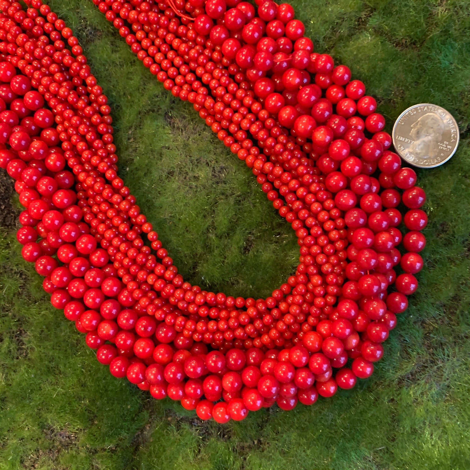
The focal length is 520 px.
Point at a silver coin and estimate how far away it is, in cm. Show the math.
Location: (426, 135)
Endpoints: (393, 130), (458, 140)
Size in the image = √((458 − 393)² + (140 − 130)²) = 66 px
Physical size ≈ 2.4 cm
Depth = focal length × physical size ÷ size in the image = 520 × 2.4 ÷ 66 = 18.9 cm
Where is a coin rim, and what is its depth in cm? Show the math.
Location: (411, 108)
Endpoints: (395, 122), (456, 149)
Size in the image = √((456 − 395)² + (149 − 122)²) = 67 px
Physical size ≈ 2.5 cm
Depth = focal length × physical size ÷ size in the image = 520 × 2.5 ÷ 67 = 19.4 cm
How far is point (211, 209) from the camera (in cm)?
20.3
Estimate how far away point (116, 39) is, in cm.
20.6
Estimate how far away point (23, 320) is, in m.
0.205
